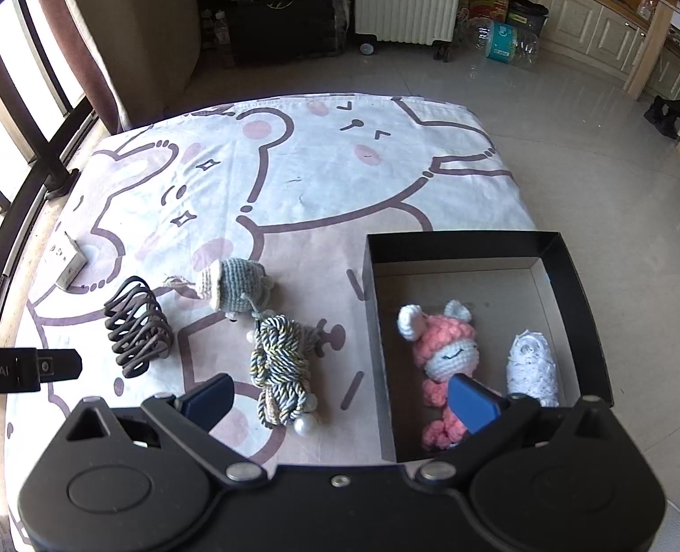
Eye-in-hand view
Checking: how far is the pink crocheted doll near (x=444, y=355) from my camera right now in cm? Format: JSON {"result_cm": 23.9}
what depth is the blue-grey crocheted toy near (x=237, y=281) at
In cm, please. Format: JSON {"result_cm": 27.4}
Looking at this photo, what's the depth of the cartoon-print cloth near (x=337, y=163) in cm? Format: JSON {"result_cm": 41.5}
What's the depth of the white suitcase near (x=406, y=13) in this frame in cm? Format: JSON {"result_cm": 84.0}
Looking from the camera, how much further away is point (x=317, y=58) than point (x=577, y=427) in cm? Format: JSON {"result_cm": 90.2}
whether the black open box near (x=572, y=271) is farther from the viewer than the tissue pack near (x=67, y=262)
Format: JSON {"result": false}
